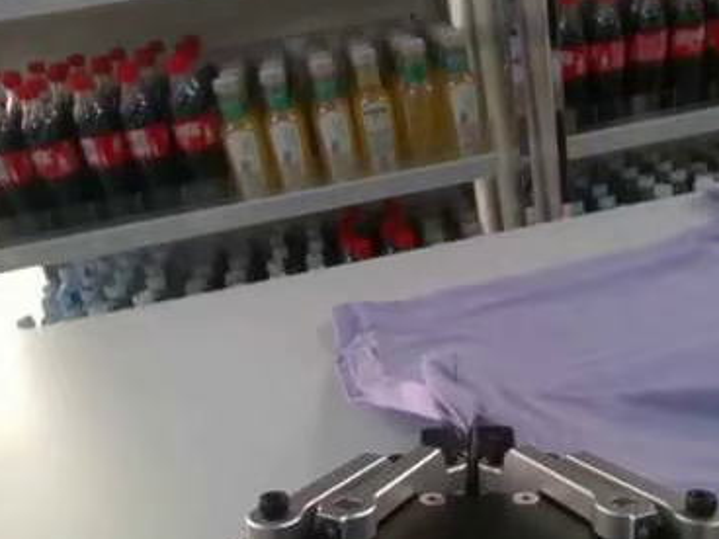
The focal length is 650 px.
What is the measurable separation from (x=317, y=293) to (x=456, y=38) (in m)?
0.660

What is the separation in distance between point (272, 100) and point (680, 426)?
858mm

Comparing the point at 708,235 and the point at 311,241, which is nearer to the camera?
the point at 708,235

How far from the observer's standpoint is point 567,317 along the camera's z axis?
0.413 m

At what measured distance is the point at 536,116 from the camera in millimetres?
939

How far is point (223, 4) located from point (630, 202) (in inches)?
34.06

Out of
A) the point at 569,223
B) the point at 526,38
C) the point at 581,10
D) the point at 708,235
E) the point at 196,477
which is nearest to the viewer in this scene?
the point at 196,477

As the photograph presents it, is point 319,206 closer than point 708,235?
No

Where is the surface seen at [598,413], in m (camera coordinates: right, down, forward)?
(0.123, 0.074, 0.320)

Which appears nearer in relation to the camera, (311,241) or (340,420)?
(340,420)

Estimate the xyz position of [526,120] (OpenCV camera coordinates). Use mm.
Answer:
(253, -224, 953)

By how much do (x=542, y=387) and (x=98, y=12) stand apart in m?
1.224

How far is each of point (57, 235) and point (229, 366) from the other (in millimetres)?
741

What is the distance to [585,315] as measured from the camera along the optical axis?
0.411m

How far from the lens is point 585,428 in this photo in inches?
12.20

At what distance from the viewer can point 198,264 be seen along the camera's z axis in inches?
50.47

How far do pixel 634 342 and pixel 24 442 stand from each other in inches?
14.67

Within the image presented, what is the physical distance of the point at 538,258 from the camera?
0.497 meters

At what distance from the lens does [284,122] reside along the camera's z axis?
103.8cm

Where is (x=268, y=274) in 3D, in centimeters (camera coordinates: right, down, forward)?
(-16.2, 1.0, 120.2)

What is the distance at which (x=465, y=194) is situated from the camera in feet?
4.250

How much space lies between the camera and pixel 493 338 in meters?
0.404

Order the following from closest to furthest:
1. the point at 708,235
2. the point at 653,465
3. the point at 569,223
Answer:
1. the point at 653,465
2. the point at 708,235
3. the point at 569,223
